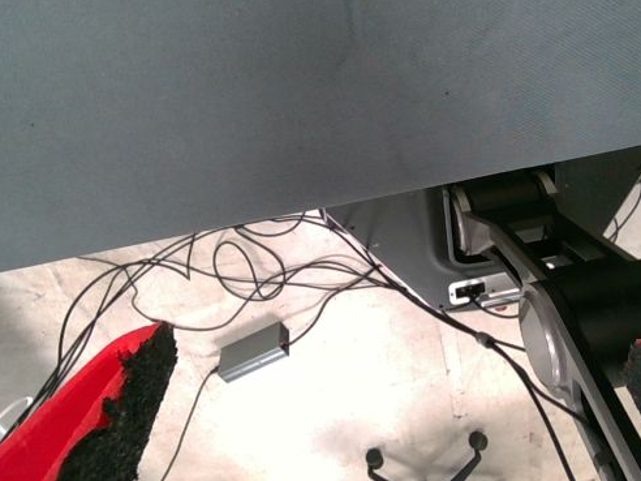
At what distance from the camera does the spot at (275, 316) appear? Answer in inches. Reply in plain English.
That's 57.1 inches.
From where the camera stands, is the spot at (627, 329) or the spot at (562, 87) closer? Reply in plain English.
The spot at (562, 87), by the look of it.
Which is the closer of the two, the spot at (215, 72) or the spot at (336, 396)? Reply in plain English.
Closer: the spot at (215, 72)
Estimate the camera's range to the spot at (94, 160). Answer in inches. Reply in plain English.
The depth is 8.2 inches.
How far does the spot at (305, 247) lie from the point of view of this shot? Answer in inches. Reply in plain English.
Roughly 52.1 inches.
